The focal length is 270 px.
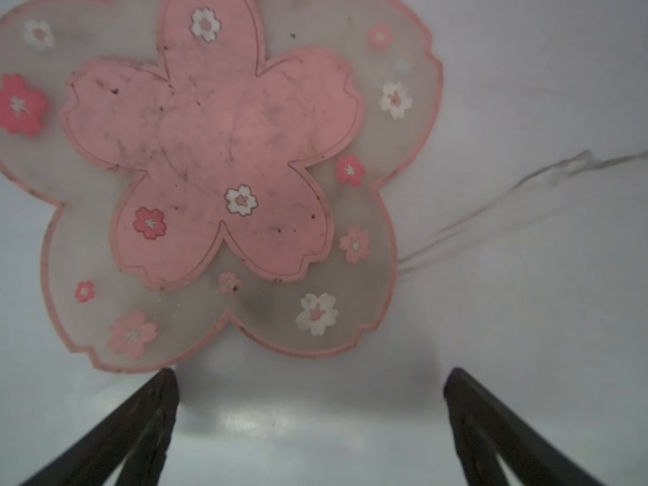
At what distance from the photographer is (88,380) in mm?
95

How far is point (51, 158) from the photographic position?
0.087m

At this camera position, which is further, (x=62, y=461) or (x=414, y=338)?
(x=414, y=338)

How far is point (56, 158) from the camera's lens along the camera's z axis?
8.7 centimetres

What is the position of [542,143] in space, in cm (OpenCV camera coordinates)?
(7.9, -3.4, 10.2)

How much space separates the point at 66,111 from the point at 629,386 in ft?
0.741

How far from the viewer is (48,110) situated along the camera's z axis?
0.085m

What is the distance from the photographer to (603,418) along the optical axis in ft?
0.372

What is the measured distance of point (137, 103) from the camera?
87mm

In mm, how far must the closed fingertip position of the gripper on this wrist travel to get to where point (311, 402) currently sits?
11

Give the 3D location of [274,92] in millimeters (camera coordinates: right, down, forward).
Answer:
(-17, -49, 91)

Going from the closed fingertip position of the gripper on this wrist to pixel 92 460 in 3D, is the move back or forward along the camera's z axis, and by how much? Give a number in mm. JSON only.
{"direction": "back", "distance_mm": 37}

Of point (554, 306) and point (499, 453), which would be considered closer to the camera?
point (499, 453)

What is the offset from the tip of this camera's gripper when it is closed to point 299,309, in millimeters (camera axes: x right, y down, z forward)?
(-3, -24, 3)

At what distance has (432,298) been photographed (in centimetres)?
10.3

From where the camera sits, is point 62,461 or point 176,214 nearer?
point 62,461

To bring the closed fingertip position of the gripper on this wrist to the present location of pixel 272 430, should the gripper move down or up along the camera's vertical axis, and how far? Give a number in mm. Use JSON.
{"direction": "down", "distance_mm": 18}

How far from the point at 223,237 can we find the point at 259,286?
0.021m

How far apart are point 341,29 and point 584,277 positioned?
0.123 m

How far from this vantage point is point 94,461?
0.195 feet

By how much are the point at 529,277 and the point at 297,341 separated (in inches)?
3.49

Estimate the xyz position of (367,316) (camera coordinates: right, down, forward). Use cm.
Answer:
(1.5, 2.5, 10.2)

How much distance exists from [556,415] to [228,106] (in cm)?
16.2

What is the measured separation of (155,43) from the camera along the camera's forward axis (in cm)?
8.5

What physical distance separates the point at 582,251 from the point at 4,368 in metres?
0.213
